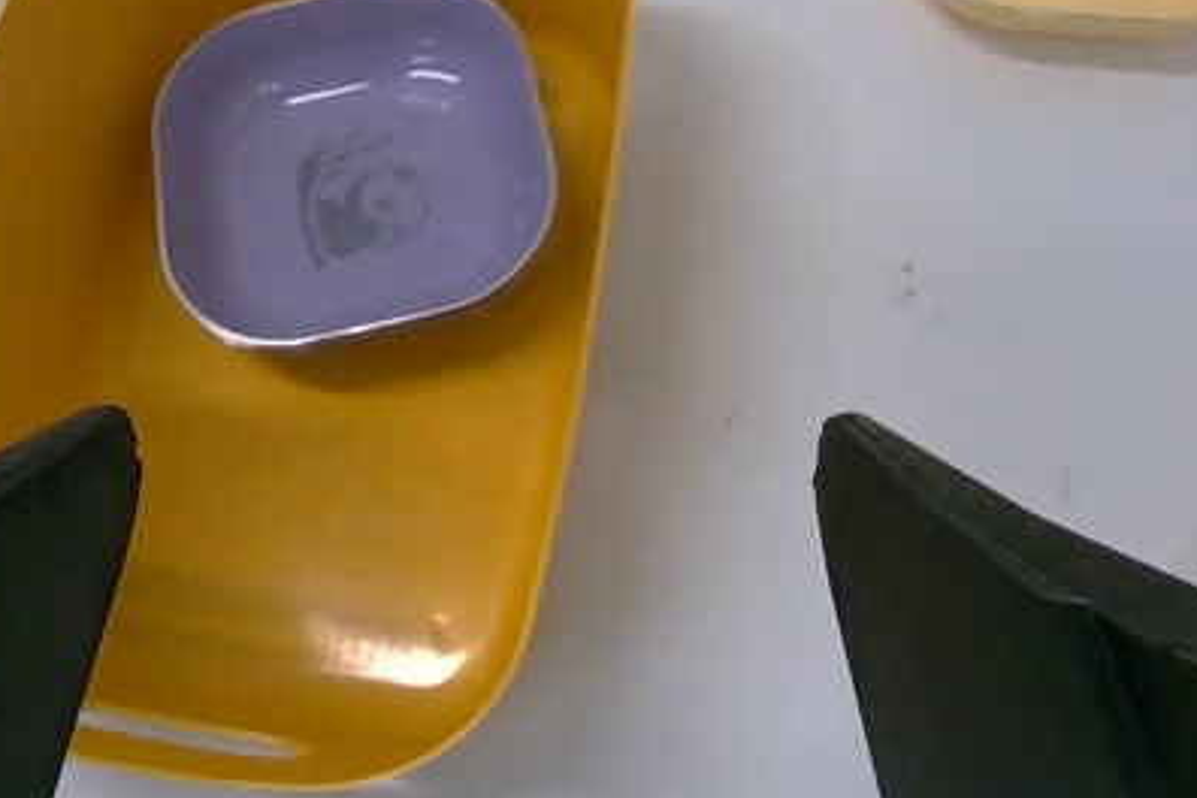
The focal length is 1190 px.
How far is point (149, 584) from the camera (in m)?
0.43
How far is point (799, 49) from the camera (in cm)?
48.8
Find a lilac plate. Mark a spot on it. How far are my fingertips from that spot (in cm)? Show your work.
Where the fingertips would meet: at (469, 440), depth ~ 14.9 cm
Lilac plate: at (352, 143), depth ~ 47.1 cm
Ahead = object depth - fingertip depth = 47.1 - 14.9 = 32.2 cm
Right of the fingertips ~ -5.9 cm
Down from the fingertips ~ -7.6 cm
Straight-line distance = sqrt(ahead**2 + right**2 + down**2) = sqrt(32.2**2 + (-5.9)**2 + (-7.6)**2) = 33.6 cm
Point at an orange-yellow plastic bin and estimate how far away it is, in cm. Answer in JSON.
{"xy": [324, 606], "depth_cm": 41.8}
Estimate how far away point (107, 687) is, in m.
0.41
